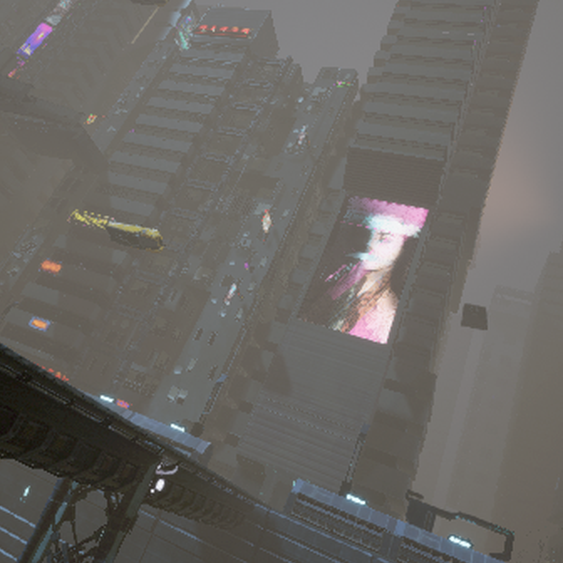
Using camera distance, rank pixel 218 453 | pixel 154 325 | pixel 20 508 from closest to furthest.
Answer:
pixel 20 508 → pixel 218 453 → pixel 154 325

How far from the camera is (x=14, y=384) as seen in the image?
1188 centimetres

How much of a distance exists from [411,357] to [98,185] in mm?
41285

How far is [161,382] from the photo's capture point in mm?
49671

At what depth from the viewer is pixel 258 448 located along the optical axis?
4364 cm

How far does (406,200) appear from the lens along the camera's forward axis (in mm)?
51894

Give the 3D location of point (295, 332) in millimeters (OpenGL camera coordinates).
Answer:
(1214, -4366, -47750)

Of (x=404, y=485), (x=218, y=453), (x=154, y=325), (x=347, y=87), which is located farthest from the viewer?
(x=347, y=87)

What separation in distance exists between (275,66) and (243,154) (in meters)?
13.2

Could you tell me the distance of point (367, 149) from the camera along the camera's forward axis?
5200 cm

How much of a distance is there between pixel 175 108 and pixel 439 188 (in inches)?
1282

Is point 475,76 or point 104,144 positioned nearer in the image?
point 475,76

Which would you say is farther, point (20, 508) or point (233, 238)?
point (233, 238)

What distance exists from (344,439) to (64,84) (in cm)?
6146

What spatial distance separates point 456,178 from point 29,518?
47.7 metres

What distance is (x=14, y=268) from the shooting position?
58012 mm

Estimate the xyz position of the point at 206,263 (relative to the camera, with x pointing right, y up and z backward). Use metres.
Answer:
(-7.72, 1.97, -55.00)

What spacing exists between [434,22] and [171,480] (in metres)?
57.1

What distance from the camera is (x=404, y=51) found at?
57.8m

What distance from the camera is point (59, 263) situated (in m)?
55.0

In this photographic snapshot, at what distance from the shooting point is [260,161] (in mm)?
60378

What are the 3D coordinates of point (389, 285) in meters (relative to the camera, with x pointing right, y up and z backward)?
(13.79, -0.32, -69.17)

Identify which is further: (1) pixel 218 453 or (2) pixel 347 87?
(2) pixel 347 87
